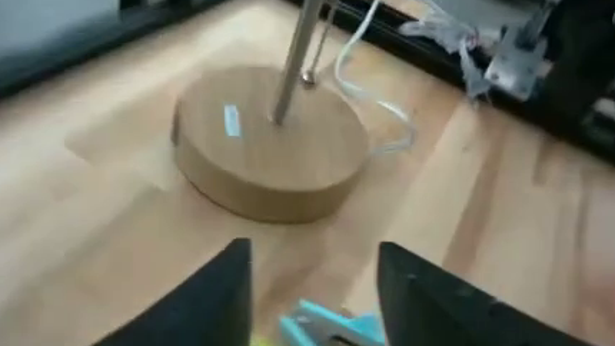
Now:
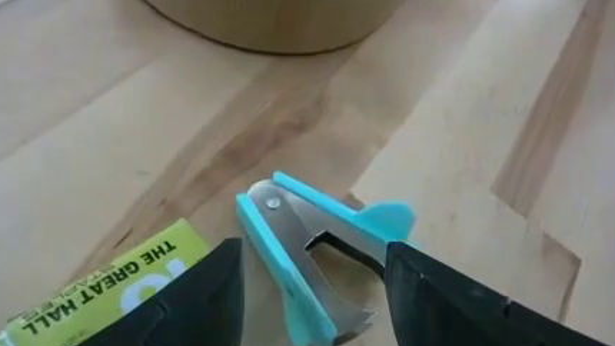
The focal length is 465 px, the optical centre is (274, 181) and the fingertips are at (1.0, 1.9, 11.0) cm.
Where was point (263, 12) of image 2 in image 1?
[282, 203]
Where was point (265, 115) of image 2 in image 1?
[289, 263]
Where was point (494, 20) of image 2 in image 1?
[422, 178]
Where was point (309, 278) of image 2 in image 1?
out of view
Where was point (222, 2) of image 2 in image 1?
[257, 200]
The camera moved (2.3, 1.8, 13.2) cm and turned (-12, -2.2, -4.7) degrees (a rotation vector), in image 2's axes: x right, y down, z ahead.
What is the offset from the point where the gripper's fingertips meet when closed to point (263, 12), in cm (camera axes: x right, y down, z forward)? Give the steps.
Same point in image 1: (282, 203)
Lens distortion: small
Corrected for the turn = (282, 203) rotated by (12, 2.2, 4.7) degrees = (302, 106)
Disparity in y = 106 - 12 = 94 px
Pixels from centre = 106 - 181 = -75 px
Depth = (focal length * move down - pixels from centre * move ahead) / disparity = (465 * 1.8 - (-75) * 13.2) / 94 = (837 - (-990)) / 94 = 1827 / 94 = 19.4 cm
Right of the camera = (x - centre x) * depth / focal length = (263 - 274) * 19.4 / 465 = -0.5 cm
Down from the camera = (y - centre y) * depth / focal length = (12 - 181) * 19.4 / 465 = -7.1 cm
Offset = (right, down, depth) - fingertips = (-0.5, -7.1, 19.4) - (1.0, 1.9, 11.0) = (-1.5, -9.0, 8.4) cm
Would closing now pinch that exact spot? no
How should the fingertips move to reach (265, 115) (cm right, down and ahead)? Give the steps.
Same point in image 1: (289, 263)
Lens distortion: small
Corrected for the turn = (289, 263) rotated by (12, 2.2, 4.7) degrees = (304, 167)
Disparity in y = 167 - 115 = 52 px
Pixels from centre = 167 - 181 = -14 px
Depth = (focal length * move down - pixels from centre * move ahead) / disparity = (465 * 1.8 - (-14) * 13.2) / 52 = (837 - (-184.8)) / 52 = 1021.8 / 52 = 19.6 cm
Right of the camera = (x - centre x) * depth / focal length = (265 - 274) * 19.6 / 465 = -0.4 cm
Down from the camera = (y - centre y) * depth / focal length = (115 - 181) * 19.6 / 465 = -2.8 cm
Offset = (right, down, depth) - fingertips = (-0.4, -2.8, 19.6) - (1.0, 1.9, 11.0) = (-1.4, -4.7, 8.6) cm
Would closing now pinch that exact spot? no
